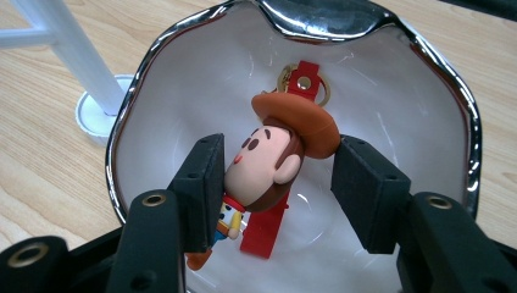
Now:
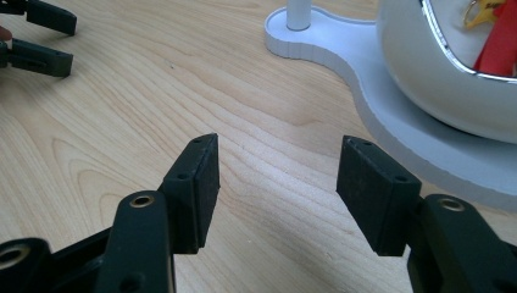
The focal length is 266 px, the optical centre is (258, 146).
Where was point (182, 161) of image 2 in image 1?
on the gripper
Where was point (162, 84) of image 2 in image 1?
out of view
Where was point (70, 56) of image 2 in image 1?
out of view
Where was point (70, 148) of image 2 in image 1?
out of view
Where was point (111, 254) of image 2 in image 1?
on the gripper
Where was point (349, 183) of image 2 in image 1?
on the gripper
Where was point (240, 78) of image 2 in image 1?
[50, 182]
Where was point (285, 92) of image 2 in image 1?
[99, 198]
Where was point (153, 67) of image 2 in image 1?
out of view
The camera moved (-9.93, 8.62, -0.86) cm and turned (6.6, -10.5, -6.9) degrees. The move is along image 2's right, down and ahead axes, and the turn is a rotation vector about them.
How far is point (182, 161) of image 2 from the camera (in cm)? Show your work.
Same point in image 1: it moves with the camera, so can't triangulate
Depth by eye: about 8.3 cm
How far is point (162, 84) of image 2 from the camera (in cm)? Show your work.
Same point in image 1: out of view, so can't triangulate
Depth by eye: about 22.1 cm
